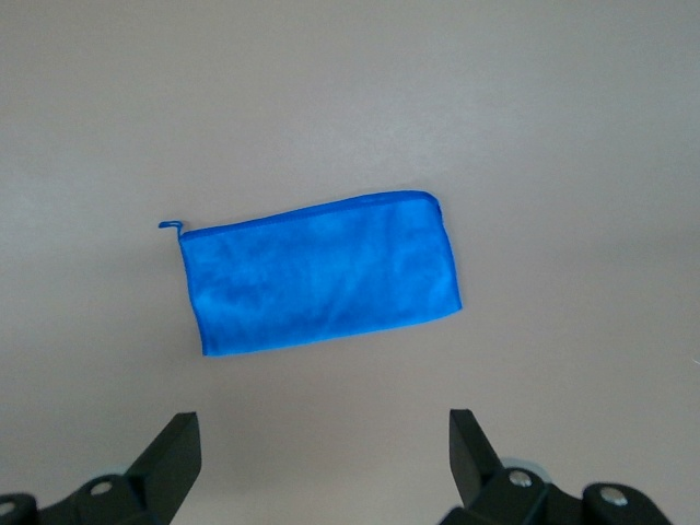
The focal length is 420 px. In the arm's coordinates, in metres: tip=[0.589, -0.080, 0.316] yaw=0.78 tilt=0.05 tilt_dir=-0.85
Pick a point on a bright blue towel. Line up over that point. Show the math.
Bright blue towel: pixel (358, 265)
Going straight down, the gripper lands at: (340, 272)
Error right in the picture ≈ 0.020 m
Error up in the picture ≈ 0.007 m
Picture right, in the arm's axes = (cos(yaw), sin(yaw)) = (cos(0.78), sin(0.78)) = (0.711, 0.703)
Picture up, in the arm's axes = (-sin(yaw), cos(yaw)) = (-0.703, 0.711)
Move = error right × picture right + error up × picture up = 0.020 × (0.711, 0.703) + 0.007 × (-0.703, 0.711) = (0.009, 0.019) m
New position = tip + move = (0.589, -0.080) + (0.009, 0.019) = (0.598, -0.061) m
Distance to move = √(0.009² + 0.019²) = 0.021 m
Lined up to begin with (within 0.02 m)? 0.021 ≥ 0.02, so no
